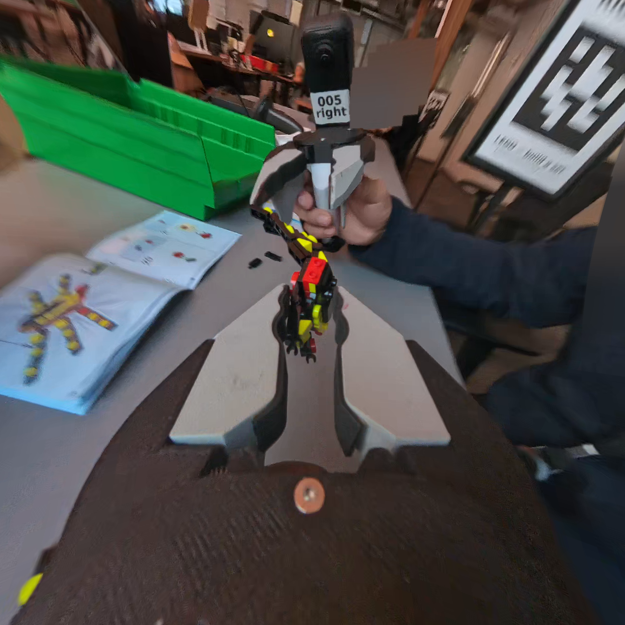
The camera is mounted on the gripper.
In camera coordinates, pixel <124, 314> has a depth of 7.5in.
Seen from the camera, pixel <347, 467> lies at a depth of 6.7in.
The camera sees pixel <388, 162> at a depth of 37.1in.
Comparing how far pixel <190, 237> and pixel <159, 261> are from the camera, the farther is pixel <190, 237>.
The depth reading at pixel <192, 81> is 32.3in.
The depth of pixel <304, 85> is 157.3in.
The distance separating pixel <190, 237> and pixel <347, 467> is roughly 11.4in.
